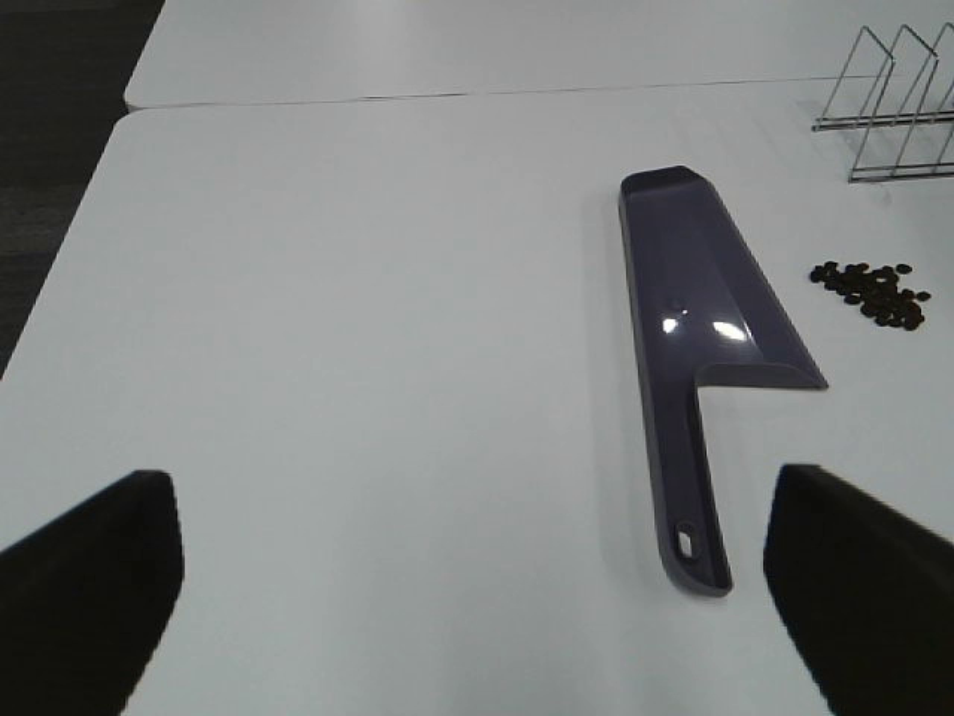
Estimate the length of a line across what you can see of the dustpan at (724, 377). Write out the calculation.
True size ≈ 11.4 cm
Edges: (639, 388), (817, 367)
Size in the image = √((817 - 639)² + (388 - 367)²) = 179 px
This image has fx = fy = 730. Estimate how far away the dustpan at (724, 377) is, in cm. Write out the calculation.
Depth = focal length · true size / size in the image = 730 · 11.4 / 179 = 46.5 cm
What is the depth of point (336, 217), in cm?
56.1
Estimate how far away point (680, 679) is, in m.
0.353
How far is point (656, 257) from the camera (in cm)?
52.2
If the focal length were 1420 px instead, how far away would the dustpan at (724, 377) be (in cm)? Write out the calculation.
Depth = focal length · true size / size in the image = 1420 · 11.4 / 179 = 90.4 cm
